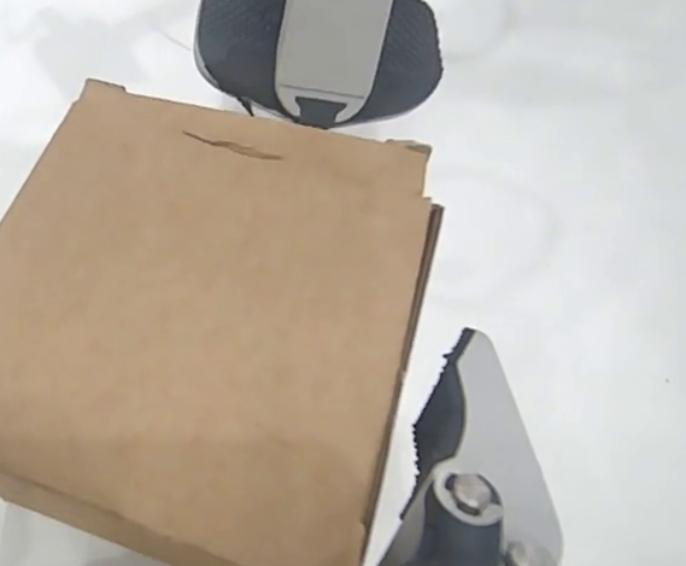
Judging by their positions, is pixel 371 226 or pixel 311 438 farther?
pixel 371 226

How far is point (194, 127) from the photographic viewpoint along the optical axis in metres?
0.13

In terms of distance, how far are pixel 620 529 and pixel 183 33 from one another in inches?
9.66

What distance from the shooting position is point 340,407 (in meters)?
0.10

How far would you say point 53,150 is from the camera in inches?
4.56

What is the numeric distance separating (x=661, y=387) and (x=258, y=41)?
0.564 ft

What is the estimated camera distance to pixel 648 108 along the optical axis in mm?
290

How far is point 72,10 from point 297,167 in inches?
7.64

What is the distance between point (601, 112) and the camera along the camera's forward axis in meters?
0.28

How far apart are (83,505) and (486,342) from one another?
84 millimetres

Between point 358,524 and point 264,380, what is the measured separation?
0.089ft

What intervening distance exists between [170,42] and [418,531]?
23.3cm

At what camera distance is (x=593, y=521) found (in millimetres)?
190

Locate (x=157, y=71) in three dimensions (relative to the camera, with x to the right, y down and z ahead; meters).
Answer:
(-0.077, -0.092, 0.240)

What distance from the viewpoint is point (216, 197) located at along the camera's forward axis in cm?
11.9

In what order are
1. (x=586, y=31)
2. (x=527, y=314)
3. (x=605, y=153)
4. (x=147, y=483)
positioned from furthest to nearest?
(x=586, y=31)
(x=605, y=153)
(x=527, y=314)
(x=147, y=483)

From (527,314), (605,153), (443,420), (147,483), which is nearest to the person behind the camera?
(147,483)

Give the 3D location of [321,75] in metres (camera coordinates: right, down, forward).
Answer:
(-0.005, -0.045, 0.131)

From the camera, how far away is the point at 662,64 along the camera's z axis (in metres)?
0.31

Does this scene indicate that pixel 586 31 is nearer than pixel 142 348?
No

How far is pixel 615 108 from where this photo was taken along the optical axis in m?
0.29

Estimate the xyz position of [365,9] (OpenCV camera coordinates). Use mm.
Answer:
(5, -56, 127)

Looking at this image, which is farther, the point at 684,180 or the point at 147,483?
the point at 684,180
